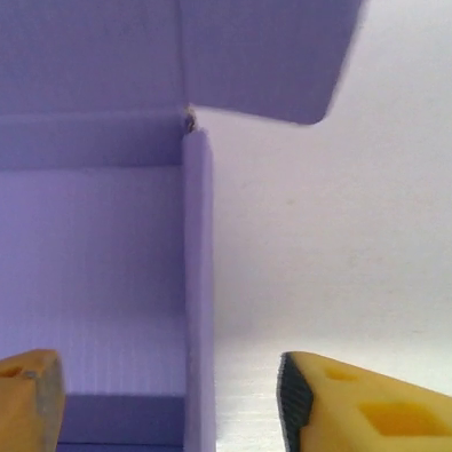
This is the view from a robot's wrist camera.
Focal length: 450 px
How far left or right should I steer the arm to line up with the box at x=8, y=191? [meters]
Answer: Left 0.063 m
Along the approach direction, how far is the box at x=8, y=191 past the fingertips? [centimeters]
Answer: 8.8 cm
